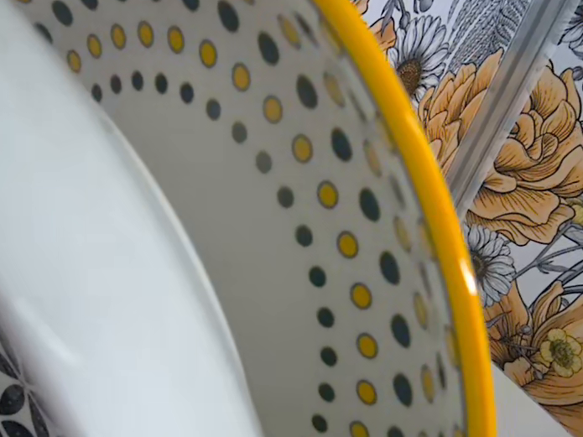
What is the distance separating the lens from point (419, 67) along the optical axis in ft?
2.128

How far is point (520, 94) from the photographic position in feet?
2.559

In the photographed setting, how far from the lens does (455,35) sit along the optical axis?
662mm

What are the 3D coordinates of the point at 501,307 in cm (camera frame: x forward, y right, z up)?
(85.1, 31.4, -12.7)

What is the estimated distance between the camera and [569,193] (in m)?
0.758

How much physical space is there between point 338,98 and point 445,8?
23.05 inches

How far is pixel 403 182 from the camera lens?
8.1 centimetres

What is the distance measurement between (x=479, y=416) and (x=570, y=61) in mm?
758

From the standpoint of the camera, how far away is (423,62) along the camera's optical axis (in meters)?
0.649

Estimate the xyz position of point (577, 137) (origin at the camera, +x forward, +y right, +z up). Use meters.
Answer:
(0.740, 0.364, 0.093)

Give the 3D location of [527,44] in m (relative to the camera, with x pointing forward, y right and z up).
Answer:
(0.751, 0.300, 0.205)

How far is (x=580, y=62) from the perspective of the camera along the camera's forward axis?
72.6 centimetres

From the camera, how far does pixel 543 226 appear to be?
0.787 metres

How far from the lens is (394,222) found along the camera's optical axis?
87 millimetres
